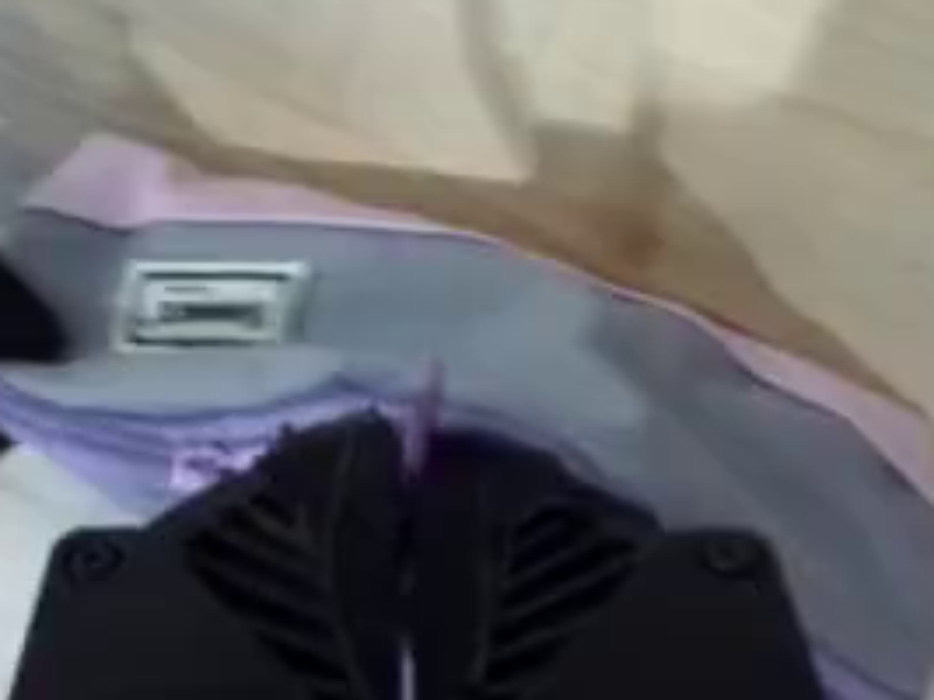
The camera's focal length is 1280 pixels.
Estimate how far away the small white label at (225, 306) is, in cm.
27.8
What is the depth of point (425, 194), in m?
0.29
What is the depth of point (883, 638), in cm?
22.8
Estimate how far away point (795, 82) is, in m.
0.25
